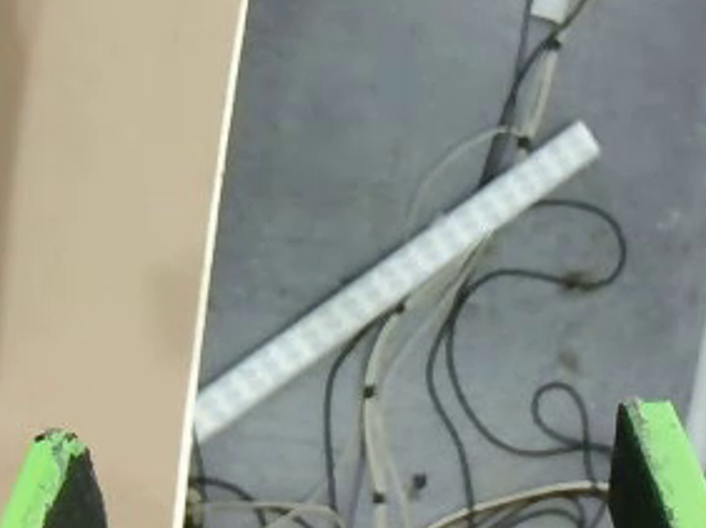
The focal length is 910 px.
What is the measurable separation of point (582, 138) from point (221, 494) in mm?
773

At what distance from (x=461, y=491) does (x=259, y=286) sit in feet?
1.511

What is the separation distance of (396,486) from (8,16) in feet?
3.700

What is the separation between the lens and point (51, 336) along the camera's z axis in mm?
412

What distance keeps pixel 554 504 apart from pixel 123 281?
3.912 feet

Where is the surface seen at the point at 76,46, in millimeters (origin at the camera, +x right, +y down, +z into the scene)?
(-128, -100, 401)

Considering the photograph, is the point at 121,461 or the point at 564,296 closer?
the point at 121,461

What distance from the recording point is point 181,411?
42.7 centimetres

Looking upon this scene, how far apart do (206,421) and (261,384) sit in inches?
3.86

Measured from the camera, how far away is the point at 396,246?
137.1 centimetres

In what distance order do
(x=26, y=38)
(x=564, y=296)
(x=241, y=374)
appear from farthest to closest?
(x=564, y=296), (x=241, y=374), (x=26, y=38)

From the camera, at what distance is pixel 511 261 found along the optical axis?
140.8 cm

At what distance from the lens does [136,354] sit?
420mm

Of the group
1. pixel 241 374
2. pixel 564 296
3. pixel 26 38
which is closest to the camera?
pixel 26 38

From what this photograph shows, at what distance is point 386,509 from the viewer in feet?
4.578

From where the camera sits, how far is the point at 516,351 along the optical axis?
1422mm

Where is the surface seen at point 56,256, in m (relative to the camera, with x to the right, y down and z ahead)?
(-0.138, -0.003, 0.409)

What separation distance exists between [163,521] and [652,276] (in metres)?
1.191

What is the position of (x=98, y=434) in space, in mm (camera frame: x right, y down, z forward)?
(-121, 81, 421)

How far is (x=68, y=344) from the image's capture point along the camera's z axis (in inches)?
16.29

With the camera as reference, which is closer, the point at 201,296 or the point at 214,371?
the point at 201,296

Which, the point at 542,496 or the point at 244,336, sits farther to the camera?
the point at 542,496

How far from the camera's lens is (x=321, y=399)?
1358 millimetres
